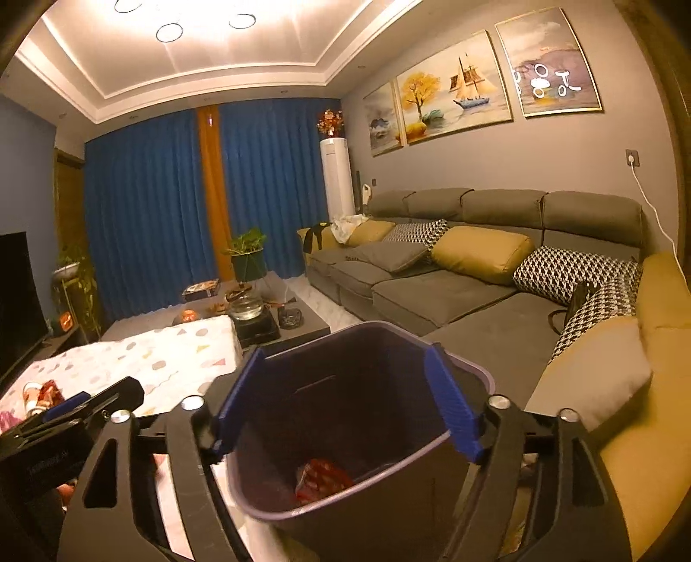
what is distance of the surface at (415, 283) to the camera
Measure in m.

~1.458 meters

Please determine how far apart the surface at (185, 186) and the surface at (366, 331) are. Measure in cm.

~322.7 centimeters

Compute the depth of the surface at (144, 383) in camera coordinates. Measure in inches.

~13.6 inches

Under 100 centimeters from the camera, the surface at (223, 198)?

no

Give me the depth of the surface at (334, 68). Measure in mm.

~2396 millimeters

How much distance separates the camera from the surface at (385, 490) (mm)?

~140 millimeters

